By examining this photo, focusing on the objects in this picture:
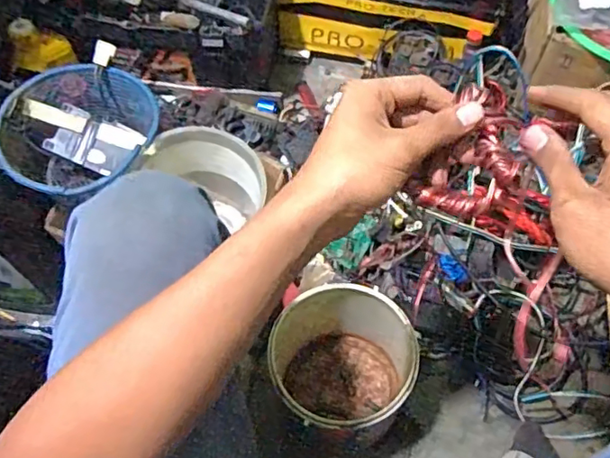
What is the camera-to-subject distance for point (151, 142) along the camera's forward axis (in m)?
0.752

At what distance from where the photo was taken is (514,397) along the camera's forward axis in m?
0.790

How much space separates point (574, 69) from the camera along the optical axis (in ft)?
3.012

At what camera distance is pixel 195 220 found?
0.429 metres

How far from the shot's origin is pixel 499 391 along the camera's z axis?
0.798 metres

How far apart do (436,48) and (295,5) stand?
276 millimetres

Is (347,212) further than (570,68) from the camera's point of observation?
No

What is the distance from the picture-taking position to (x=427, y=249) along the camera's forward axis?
2.745ft

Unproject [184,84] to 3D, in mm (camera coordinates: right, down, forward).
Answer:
(-216, -258, 1069)

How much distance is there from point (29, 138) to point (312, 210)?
22.66 inches

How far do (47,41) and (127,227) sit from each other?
0.692m

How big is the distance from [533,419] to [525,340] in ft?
0.380

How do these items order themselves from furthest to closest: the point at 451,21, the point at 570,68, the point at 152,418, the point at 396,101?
the point at 451,21 → the point at 570,68 → the point at 396,101 → the point at 152,418

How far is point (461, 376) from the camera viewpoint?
81.3 cm

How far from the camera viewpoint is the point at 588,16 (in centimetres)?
87.4

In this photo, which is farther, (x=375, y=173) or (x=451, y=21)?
(x=451, y=21)

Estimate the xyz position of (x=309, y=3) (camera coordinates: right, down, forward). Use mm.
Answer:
(12, -414, 1088)

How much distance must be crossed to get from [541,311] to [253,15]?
0.650 m

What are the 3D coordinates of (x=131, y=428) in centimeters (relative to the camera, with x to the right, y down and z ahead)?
(-10.3, 11.9, 33.2)

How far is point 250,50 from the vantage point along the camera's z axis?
1.033 meters

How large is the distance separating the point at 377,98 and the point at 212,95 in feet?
2.401

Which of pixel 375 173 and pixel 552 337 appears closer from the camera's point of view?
pixel 375 173

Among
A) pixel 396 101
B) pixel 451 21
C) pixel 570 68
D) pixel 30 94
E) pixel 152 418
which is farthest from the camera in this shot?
pixel 451 21
